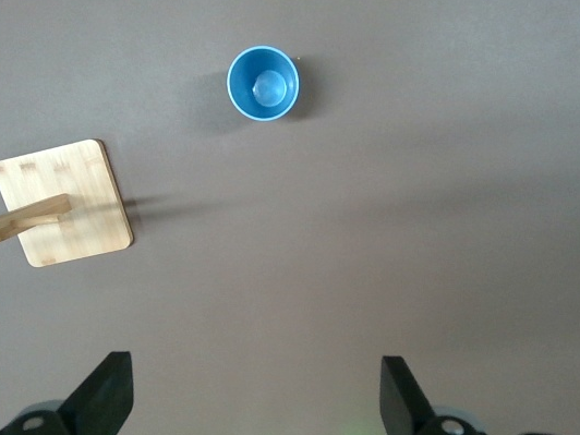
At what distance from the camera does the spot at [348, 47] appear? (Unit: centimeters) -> 55.1cm
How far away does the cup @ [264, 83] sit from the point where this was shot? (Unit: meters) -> 0.560m
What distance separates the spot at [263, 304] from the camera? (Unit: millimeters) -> 641mm
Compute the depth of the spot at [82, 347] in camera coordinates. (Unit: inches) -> 26.0in
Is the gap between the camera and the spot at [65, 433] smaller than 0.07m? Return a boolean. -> false
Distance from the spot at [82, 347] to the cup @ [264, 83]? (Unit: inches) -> 19.5in
